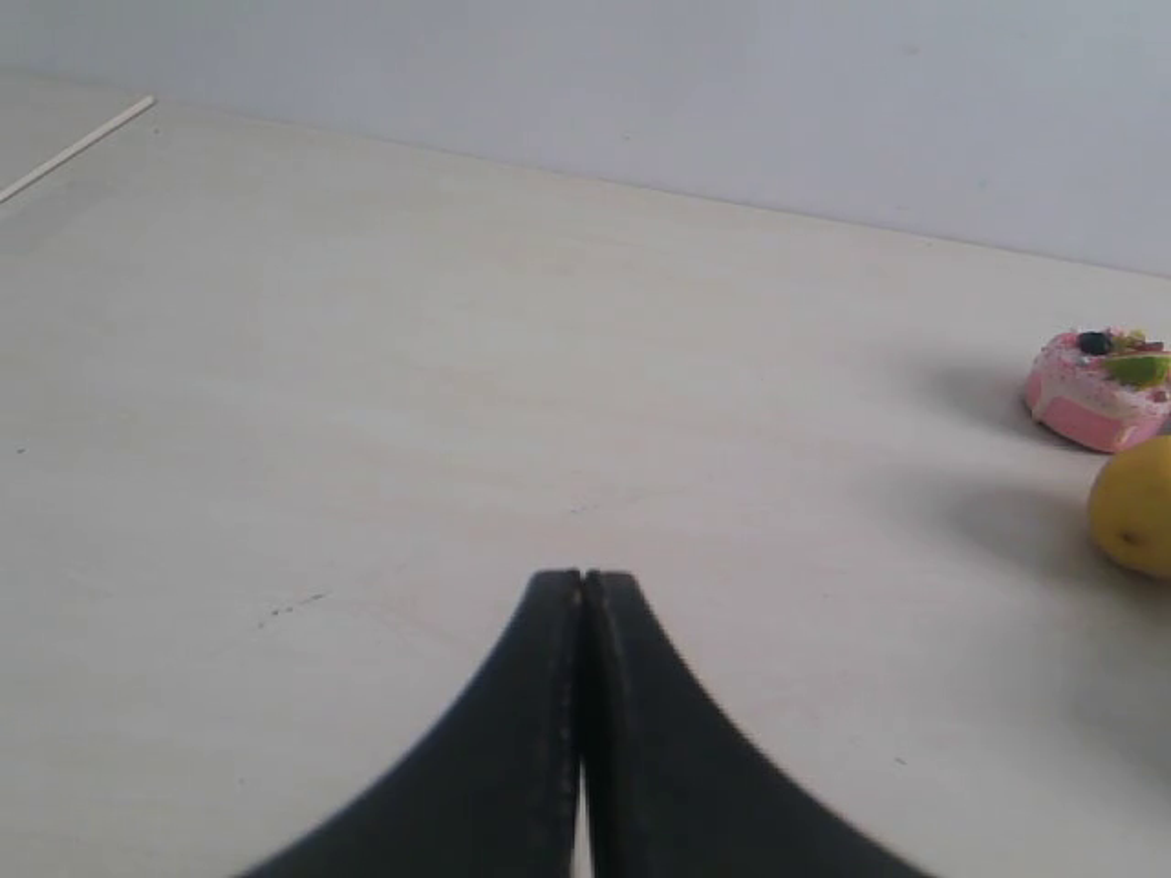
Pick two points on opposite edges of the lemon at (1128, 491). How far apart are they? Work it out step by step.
True size ≈ 4.9 cm
Endpoints: (1128, 450), (1128, 569)
Size in the image = 569 - 450 = 119 px
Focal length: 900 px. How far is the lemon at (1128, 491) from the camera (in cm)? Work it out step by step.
Distance = focal length * true size / size in the image = 900 * 4.9 / 119 = 37.1 cm
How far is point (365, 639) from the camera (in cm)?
31.1
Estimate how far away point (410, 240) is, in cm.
55.5
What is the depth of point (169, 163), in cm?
60.1
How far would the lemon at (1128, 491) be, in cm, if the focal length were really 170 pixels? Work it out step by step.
Distance = focal length * true size / size in the image = 170 * 4.9 / 119 = 7.0 cm
